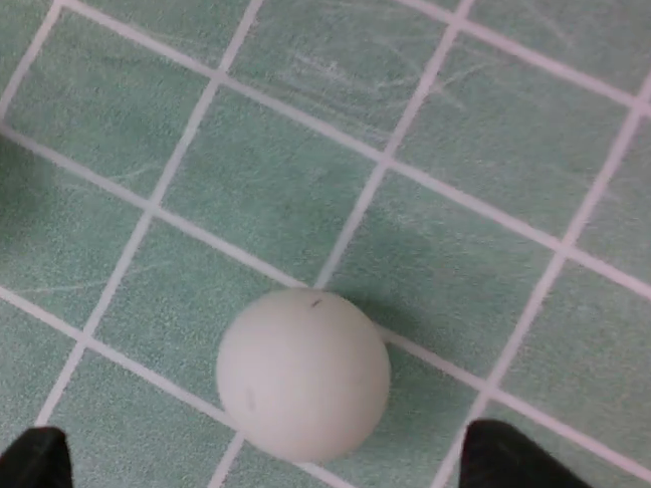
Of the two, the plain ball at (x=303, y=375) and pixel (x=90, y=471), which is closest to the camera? The nearer one is the plain ball at (x=303, y=375).
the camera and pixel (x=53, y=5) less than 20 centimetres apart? nope
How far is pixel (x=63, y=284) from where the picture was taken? It's roughly 23.5 centimetres from the lens.
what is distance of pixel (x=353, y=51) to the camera Roughly 23.8 centimetres from the viewpoint.
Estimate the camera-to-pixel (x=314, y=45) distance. Roughly 23.8 centimetres from the viewpoint.
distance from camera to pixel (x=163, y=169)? Approximately 23.6 centimetres.
